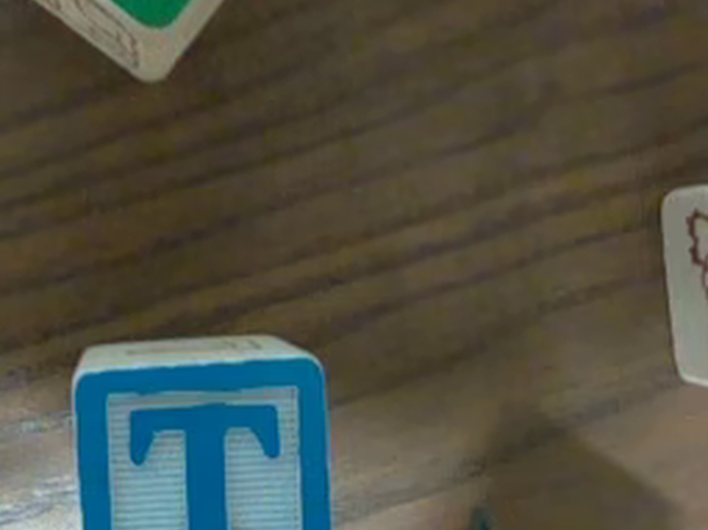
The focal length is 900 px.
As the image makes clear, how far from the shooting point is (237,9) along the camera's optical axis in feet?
0.441

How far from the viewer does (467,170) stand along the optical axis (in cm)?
14.4

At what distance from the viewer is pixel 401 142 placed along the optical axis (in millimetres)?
141

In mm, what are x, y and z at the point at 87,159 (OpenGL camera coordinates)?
(-39, 16, -129)

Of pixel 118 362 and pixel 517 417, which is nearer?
pixel 118 362

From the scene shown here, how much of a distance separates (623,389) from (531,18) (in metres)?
0.059

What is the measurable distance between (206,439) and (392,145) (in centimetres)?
5.8

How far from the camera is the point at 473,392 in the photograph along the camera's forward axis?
144 mm

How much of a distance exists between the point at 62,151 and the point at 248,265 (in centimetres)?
3.2

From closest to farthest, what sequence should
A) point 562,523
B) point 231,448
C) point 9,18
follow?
point 231,448 → point 9,18 → point 562,523

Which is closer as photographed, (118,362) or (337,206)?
(118,362)

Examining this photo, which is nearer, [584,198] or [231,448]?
[231,448]

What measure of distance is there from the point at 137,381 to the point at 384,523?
0.183 feet

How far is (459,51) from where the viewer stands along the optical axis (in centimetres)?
14.3

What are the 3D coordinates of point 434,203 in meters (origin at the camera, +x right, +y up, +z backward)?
(0.011, 0.009, -0.142)

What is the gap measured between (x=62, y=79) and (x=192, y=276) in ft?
0.114

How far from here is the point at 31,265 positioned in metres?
0.127

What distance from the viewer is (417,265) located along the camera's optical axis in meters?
0.142

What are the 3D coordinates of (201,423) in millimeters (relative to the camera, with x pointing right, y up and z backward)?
(-18, -18, -103)

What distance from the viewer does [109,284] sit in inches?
5.12

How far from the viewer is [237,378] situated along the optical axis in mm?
104

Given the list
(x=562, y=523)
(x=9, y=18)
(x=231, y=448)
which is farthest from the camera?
(x=562, y=523)
